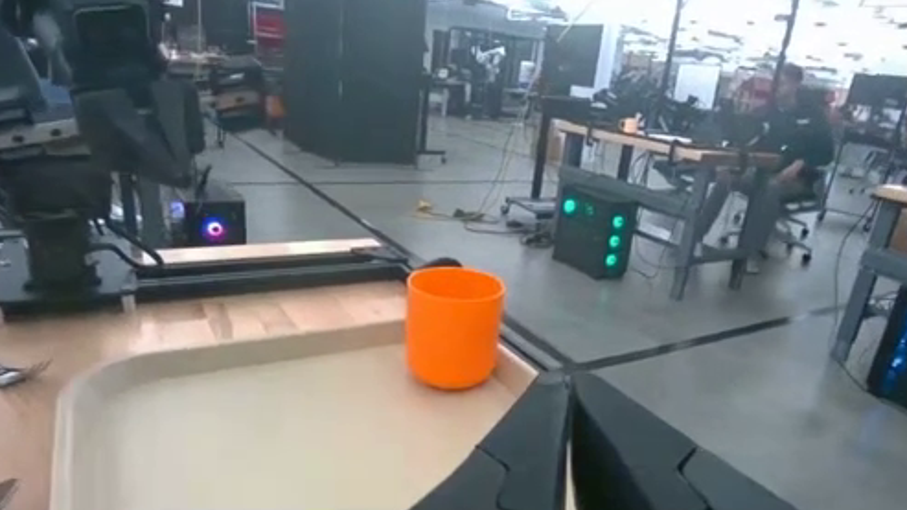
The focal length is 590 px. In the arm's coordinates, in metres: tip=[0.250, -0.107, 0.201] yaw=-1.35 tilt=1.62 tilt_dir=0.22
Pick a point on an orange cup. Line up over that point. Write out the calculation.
Orange cup: pixel (457, 328)
Where the gripper would land: below the picture
Error right in the picture ≈ -0.044 m
Error up in the picture ≈ 0.375 m
Picture right, in the arm's axes = (cos(yaw), sin(yaw)) = (cos(-1.35), sin(-1.35)) = (0.219, -0.976)
Picture up, in the arm's axes = (-sin(yaw), cos(yaw)) = (0.976, 0.219)
Move = error right × picture right + error up × picture up = -0.044 × (0.219, -0.976) + 0.375 × (0.976, 0.219) = (0.356, 0.125) m
Goal = tip + move = (0.250, -0.107) + (0.356, 0.125) = (0.606, 0.018) m
Distance to move = √(0.356² + 0.125²) = 0.377 m
Already lined up (within 0.02 m)? 0.377 ≥ 0.02, so no
